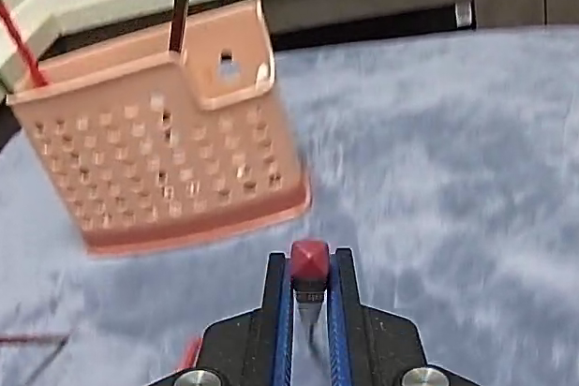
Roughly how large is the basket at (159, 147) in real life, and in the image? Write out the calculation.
Real span ~ 16.0 cm
Opposite edges: (128, 35), (188, 243)
Apparent span = sqrt((188 - 128)**2 + (243 - 35)**2) = 216 px
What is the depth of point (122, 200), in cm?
40.9
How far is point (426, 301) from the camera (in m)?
0.324
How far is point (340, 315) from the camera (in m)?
0.100
